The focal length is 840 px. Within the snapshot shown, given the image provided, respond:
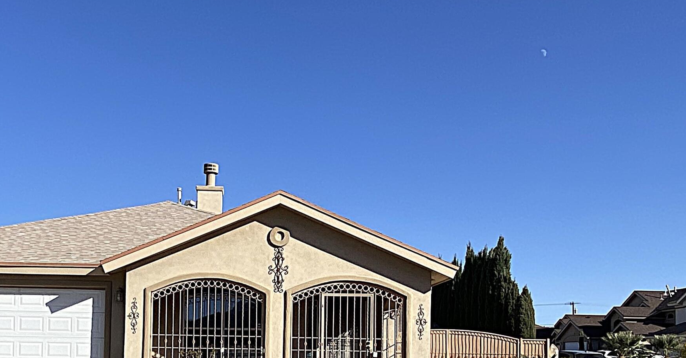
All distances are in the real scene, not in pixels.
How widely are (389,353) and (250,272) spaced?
11.9ft

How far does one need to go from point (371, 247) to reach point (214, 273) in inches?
131

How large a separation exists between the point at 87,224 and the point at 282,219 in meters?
6.69

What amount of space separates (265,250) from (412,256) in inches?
119

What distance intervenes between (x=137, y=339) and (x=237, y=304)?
2.21m

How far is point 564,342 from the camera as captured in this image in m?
73.3

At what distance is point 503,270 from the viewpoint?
40007mm

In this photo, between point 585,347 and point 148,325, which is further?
point 585,347

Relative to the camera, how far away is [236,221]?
17237 millimetres

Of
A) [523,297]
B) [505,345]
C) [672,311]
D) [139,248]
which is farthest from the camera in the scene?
[672,311]

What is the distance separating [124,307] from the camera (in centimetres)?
1734

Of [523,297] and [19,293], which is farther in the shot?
[523,297]

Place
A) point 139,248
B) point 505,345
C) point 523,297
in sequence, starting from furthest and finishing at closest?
point 523,297 > point 505,345 > point 139,248

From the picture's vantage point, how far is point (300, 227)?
17631mm

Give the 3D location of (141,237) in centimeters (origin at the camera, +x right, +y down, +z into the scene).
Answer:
(-496, 143, 2034)

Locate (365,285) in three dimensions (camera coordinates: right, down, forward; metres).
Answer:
(0.46, 2.25, 17.77)

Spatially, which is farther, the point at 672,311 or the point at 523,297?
the point at 672,311

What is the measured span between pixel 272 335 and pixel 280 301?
73cm

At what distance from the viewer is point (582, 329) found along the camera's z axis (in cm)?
7324

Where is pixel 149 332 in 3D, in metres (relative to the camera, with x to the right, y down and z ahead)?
(-3.97, 3.14, 16.90)

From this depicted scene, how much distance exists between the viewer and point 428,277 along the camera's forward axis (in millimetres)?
17926

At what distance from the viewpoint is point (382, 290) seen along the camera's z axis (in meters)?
17.8

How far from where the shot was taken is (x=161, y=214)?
23.4 m
